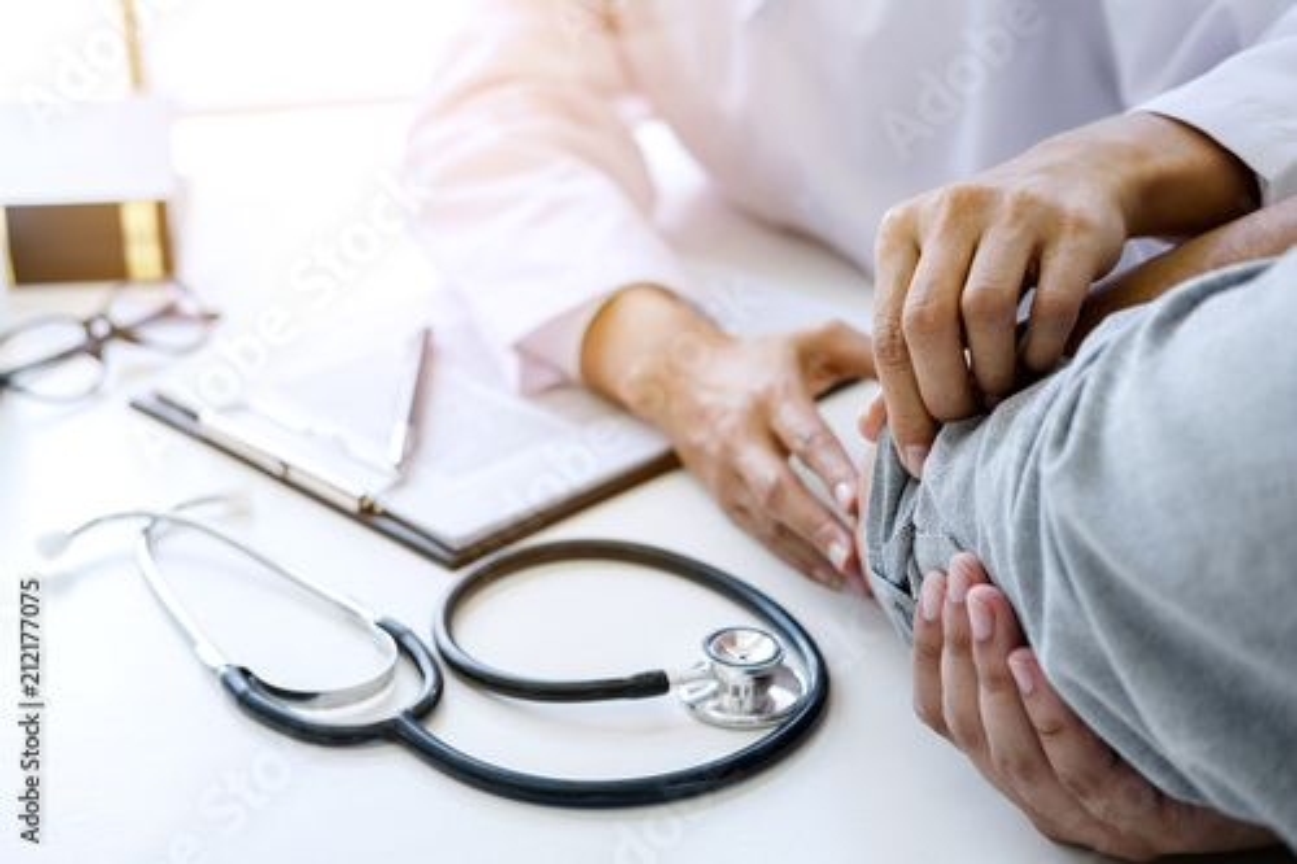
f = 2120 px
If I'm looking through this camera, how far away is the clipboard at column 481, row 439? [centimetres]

105.3 cm.

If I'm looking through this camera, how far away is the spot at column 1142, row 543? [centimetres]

66.9 cm.

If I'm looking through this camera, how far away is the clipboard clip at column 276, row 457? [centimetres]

101.0 cm.

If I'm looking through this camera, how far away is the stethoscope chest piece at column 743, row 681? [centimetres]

84.1 cm.

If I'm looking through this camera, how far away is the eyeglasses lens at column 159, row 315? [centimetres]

118.7 cm.

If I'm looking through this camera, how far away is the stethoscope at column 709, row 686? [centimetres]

85.5 cm.

